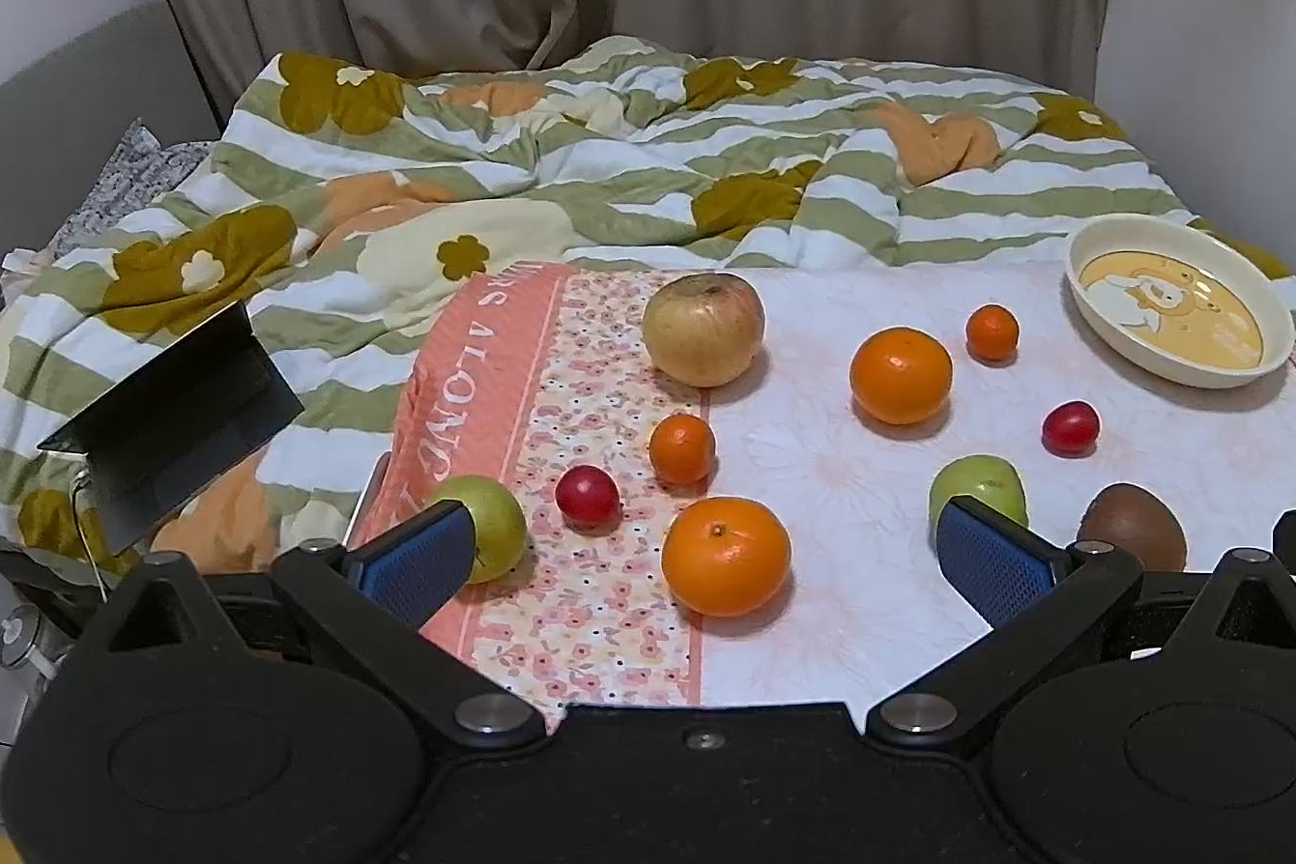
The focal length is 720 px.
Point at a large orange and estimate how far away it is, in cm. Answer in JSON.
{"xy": [727, 547], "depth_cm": 31.1}
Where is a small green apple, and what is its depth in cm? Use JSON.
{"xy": [491, 504], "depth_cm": 33.1}
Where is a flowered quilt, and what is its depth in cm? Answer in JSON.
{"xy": [351, 198], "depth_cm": 96.8}
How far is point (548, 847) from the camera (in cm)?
4.5
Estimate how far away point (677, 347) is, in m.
0.417
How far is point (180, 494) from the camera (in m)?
0.634
